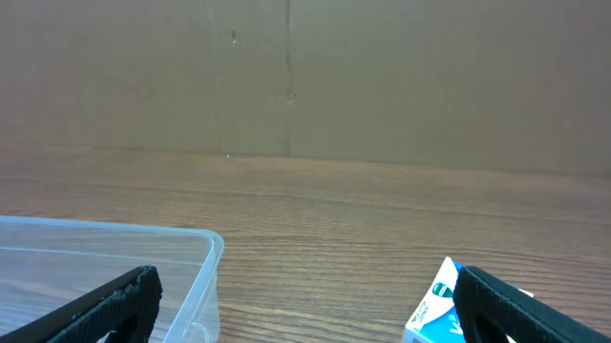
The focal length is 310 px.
Could you estimate how far the container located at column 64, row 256 is from the fingertips of the gripper? Report lengths in millimetres. Return JSON.
=> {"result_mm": 297}
